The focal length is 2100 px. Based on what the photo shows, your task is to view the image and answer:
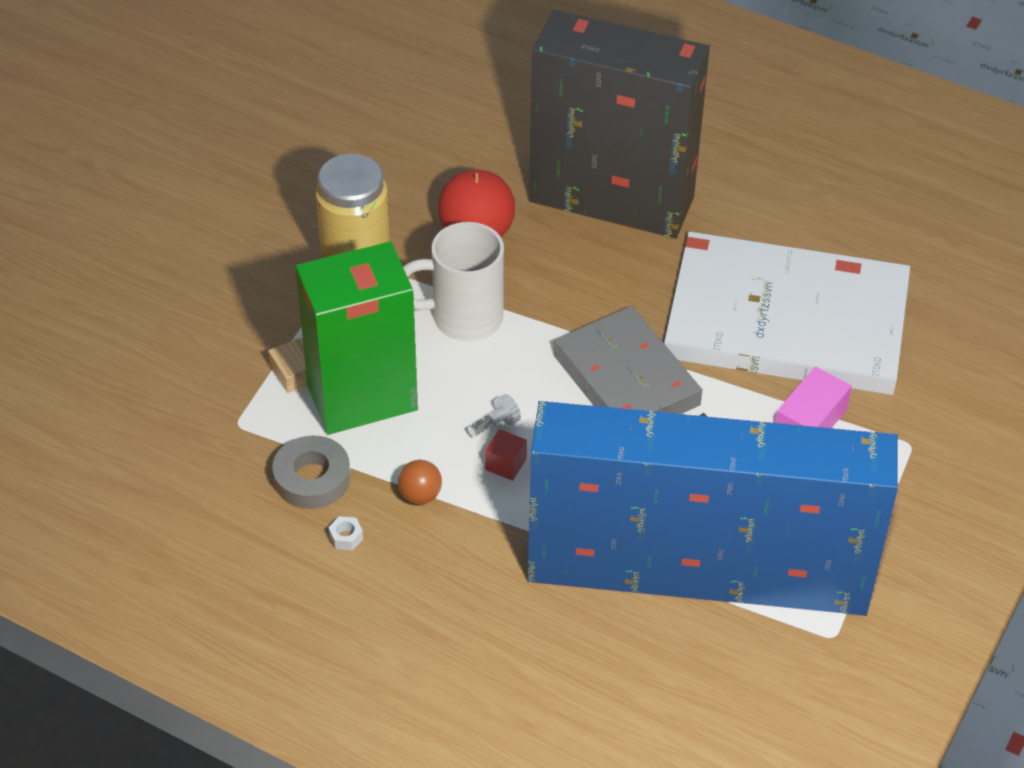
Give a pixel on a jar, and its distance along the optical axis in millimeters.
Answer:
(351, 204), 1947 millimeters

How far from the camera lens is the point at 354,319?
1.810 m

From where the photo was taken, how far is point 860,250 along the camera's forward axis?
6.797 feet

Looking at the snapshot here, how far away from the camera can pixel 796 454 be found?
65.88 inches

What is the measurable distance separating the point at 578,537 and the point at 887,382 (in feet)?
1.214

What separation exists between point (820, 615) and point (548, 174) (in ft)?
1.780

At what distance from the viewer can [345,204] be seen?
1947 millimetres

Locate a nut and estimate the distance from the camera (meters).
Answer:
(345,526), 1.840 meters

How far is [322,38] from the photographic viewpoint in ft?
7.451

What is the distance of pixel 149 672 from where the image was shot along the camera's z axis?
1.749m

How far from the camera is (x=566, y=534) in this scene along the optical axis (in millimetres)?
1751

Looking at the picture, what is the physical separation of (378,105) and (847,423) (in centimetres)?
61.9

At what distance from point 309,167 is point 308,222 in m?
0.079

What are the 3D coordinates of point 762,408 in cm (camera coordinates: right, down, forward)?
(23.1, 2.3, 193.9)

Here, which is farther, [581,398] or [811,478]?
[581,398]

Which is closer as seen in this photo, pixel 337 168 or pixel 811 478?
pixel 811 478

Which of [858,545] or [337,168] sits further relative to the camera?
[337,168]

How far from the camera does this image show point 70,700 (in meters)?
1.446

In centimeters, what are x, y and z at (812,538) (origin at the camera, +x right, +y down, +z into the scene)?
(24.6, 12.6, 171.6)
